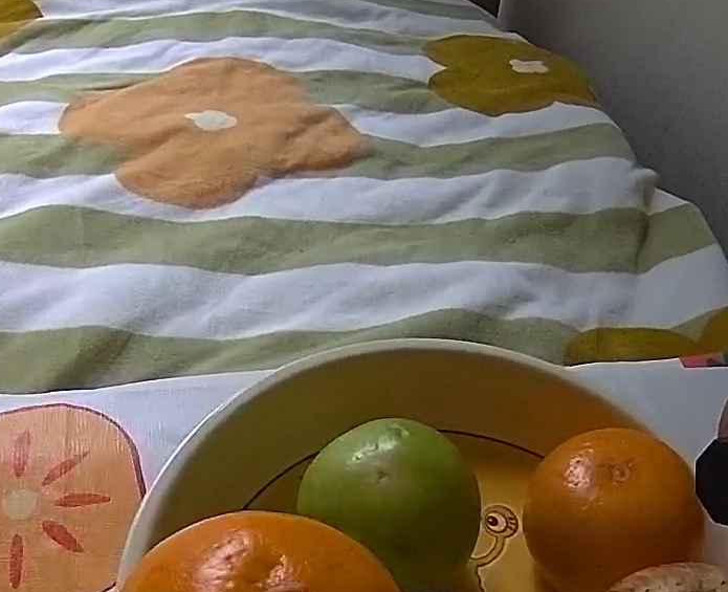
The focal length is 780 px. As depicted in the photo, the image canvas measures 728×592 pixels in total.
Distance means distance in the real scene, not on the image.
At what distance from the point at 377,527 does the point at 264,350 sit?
14.26 inches

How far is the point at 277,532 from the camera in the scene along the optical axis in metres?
0.131

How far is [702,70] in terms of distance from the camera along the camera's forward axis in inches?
37.44

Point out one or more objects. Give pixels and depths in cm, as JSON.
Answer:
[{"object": "bowl", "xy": [171, 473], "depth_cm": 20.7}, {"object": "striped floral quilt", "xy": [66, 180], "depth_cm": 65.0}]

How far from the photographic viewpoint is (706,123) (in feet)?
3.141

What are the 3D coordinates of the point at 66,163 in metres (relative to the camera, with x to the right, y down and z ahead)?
(-0.265, -0.127, 0.670)

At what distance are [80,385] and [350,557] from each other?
42.0cm

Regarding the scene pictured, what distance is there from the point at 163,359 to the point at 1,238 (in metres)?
0.180

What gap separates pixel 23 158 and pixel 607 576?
63.2cm

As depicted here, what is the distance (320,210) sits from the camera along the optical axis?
26.98 inches

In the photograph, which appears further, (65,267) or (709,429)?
(65,267)

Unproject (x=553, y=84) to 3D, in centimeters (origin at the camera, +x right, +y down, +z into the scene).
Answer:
(23.6, -26.5, 92.3)

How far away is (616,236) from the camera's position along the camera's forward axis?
2.334ft

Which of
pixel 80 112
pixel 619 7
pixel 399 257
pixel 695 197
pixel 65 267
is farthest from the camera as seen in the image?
pixel 619 7

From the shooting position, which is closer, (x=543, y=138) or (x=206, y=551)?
(x=206, y=551)

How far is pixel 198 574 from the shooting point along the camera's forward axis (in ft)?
0.398

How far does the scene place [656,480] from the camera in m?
0.217

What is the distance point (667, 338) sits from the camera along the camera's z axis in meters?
0.623
